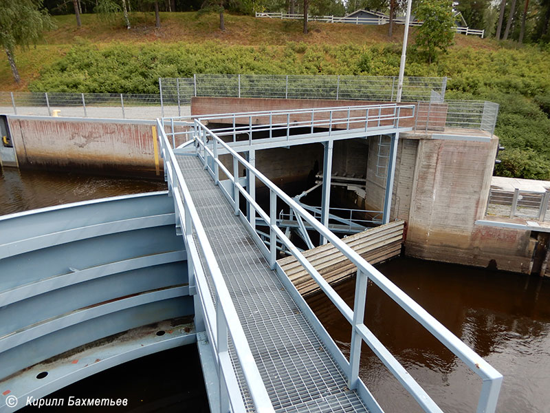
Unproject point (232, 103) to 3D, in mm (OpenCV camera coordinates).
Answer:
(-1879, -4569, 17031)

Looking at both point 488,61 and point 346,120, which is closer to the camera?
point 346,120

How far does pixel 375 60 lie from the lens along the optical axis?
2816cm

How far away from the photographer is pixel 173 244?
8336 millimetres

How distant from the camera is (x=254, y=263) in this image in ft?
17.0

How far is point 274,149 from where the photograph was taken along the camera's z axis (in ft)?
63.7

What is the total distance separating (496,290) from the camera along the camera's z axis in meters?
12.7

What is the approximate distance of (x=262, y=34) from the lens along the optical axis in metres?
35.3

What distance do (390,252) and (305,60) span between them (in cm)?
1935

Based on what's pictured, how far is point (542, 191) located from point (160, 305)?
1251cm

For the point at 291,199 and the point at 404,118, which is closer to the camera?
the point at 291,199

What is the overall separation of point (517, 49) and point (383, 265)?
93.8 feet

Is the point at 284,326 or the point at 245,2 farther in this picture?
the point at 245,2

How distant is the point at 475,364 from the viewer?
1917mm

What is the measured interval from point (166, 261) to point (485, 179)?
1091 centimetres

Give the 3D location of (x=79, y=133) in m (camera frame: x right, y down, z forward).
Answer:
(-9.60, -3.56, 18.81)

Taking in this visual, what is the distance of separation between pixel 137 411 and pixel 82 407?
1.01 meters

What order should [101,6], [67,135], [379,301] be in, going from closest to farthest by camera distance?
[379,301], [67,135], [101,6]

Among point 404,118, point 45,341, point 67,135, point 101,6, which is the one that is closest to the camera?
point 45,341

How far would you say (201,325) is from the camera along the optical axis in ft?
20.4

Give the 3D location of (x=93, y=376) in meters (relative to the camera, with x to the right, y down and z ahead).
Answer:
(-3.75, 3.51, 7.90)

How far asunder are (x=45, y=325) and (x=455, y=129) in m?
14.1

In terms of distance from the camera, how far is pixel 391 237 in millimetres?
14172
